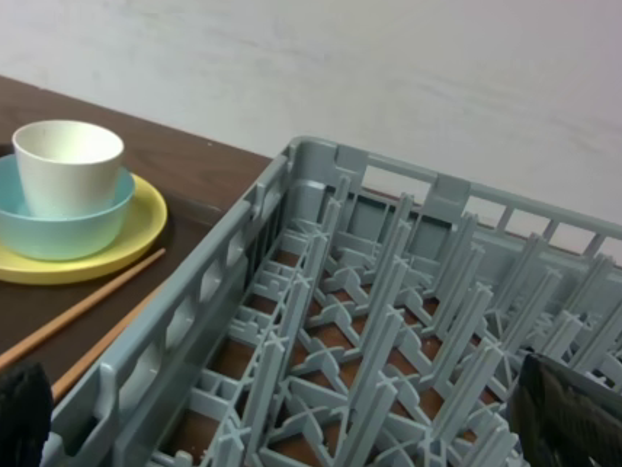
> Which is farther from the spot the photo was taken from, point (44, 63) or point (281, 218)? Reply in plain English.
Between point (44, 63) and point (281, 218), the object deeper in the scene is point (44, 63).
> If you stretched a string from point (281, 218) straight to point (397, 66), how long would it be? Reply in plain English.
A string stretched from point (281, 218) to point (397, 66) would measure 24.5 centimetres.
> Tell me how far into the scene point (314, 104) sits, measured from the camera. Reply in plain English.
From the look of it, point (314, 104) is 58.6 centimetres from the camera.
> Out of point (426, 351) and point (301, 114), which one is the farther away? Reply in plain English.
Of point (426, 351) and point (301, 114), the camera is farther from point (301, 114).
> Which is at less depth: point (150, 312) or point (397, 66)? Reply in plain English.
Checking point (150, 312) against point (397, 66), the one with less depth is point (150, 312).
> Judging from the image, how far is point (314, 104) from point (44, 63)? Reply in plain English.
The 3D distance between point (314, 104) and point (44, 63) comes to 40.6 centimetres.
